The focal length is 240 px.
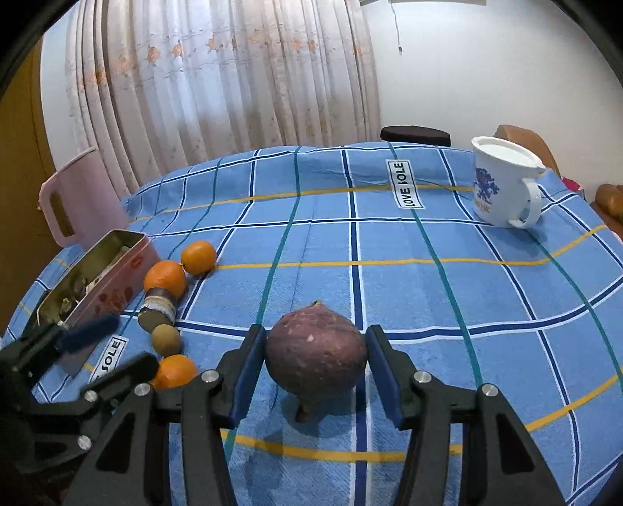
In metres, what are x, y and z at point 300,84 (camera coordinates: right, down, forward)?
(-0.091, -1.236, 1.257)

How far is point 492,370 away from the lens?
0.11 metres

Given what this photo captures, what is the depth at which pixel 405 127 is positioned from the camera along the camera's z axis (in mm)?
1743

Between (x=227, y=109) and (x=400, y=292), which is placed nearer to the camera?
(x=400, y=292)

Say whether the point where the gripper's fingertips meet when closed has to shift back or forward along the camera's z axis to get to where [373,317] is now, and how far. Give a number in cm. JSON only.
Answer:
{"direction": "forward", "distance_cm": 3.6}

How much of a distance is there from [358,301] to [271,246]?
0.12m

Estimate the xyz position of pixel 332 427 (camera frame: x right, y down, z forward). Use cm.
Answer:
(1.0, 8.8, 11.0)

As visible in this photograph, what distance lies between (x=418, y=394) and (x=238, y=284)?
0.601 feet

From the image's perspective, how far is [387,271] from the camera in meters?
0.20

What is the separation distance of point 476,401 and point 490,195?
255mm

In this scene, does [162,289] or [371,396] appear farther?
[162,289]

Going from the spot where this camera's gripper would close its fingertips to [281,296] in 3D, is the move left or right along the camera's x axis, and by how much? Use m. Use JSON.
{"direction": "left", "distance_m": 0.028}

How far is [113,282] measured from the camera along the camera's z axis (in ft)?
0.63

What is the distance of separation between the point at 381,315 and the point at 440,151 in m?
0.29

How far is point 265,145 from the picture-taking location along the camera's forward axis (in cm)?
127.3

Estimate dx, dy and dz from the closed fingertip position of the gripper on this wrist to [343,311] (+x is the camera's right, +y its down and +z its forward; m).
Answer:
(0.020, -0.004, 0.044)

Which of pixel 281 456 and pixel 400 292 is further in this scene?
pixel 400 292

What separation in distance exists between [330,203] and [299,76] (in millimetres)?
1507

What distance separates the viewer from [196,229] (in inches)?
12.45

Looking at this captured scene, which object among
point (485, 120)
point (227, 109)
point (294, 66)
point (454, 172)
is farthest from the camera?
point (485, 120)

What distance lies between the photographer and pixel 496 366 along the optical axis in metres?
0.11

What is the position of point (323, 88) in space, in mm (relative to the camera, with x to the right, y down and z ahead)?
(68, -1344, 1423)

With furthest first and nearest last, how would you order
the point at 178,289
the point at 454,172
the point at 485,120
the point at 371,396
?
the point at 485,120, the point at 454,172, the point at 178,289, the point at 371,396

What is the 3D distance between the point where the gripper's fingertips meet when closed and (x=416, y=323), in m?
0.07

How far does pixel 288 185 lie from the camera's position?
1.140 ft

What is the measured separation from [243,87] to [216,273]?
1.32m

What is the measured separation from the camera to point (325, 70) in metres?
1.37
